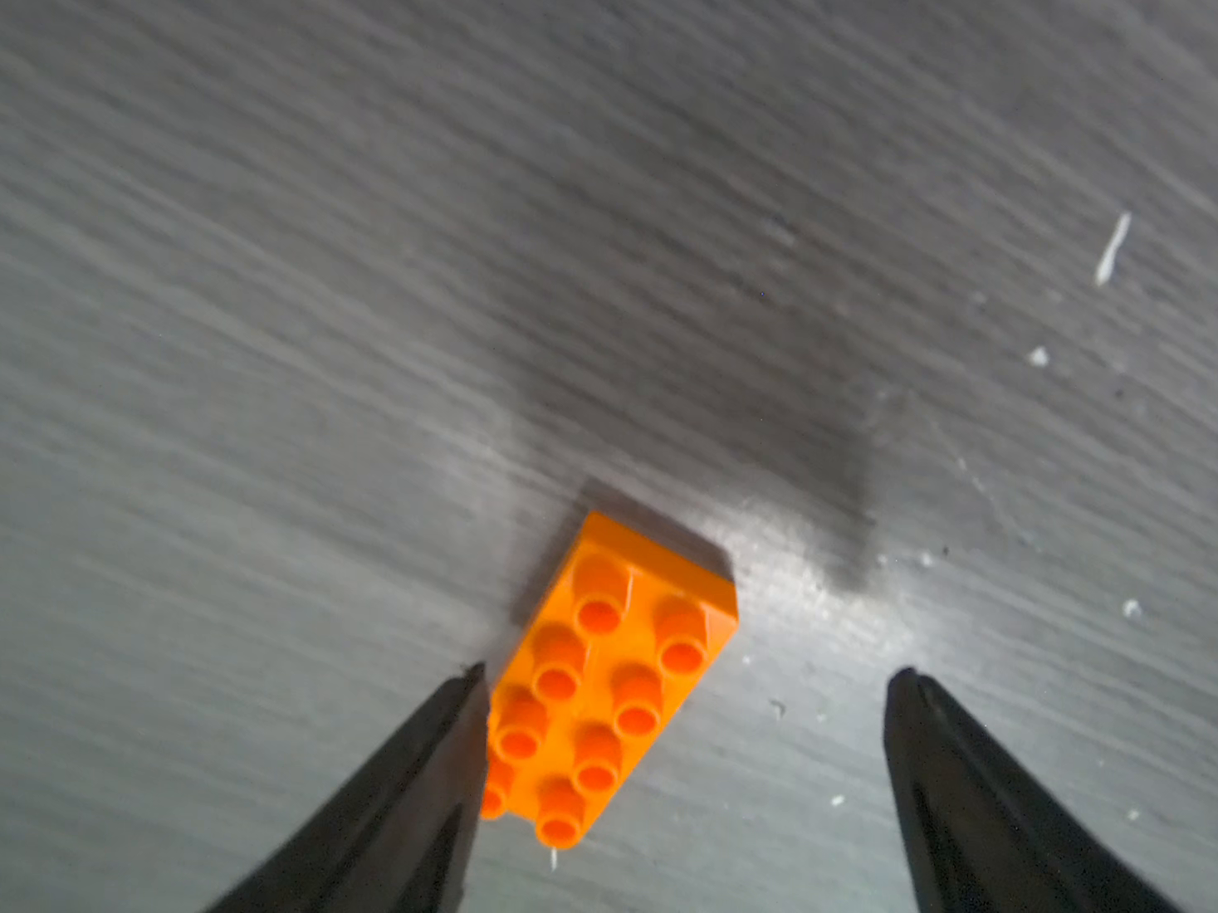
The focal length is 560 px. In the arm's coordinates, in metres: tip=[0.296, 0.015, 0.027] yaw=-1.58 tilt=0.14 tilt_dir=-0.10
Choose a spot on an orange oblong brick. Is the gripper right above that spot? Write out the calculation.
Orange oblong brick: pixel (609, 678)
Going straight down, the gripper lands at: (677, 695)
Offset right in the image ≈ -0.012 m
Offset up in the image ≈ 0.002 m
Image right, in the arm's axes = (cos(yaw), sin(yaw)) = (cos(-1.58), sin(-1.58)) = (-0.009, -1.000)
Image up, in the arm's axes = (-sin(yaw), cos(yaw)) = (1.000, -0.009)
Move = offset right × image right + offset up × image up = -0.012 × (-0.009, -1.000) + 0.002 × (1.000, -0.009) = (0.002, 0.012) m
Target = tip + move = (0.296, 0.015) + (0.002, 0.012) = (0.298, 0.027) m
Length of the move = √(0.002² + 0.012²) = 0.012 m
Lined up (within 0.02 m)? 0.012 < 0.02, so yes
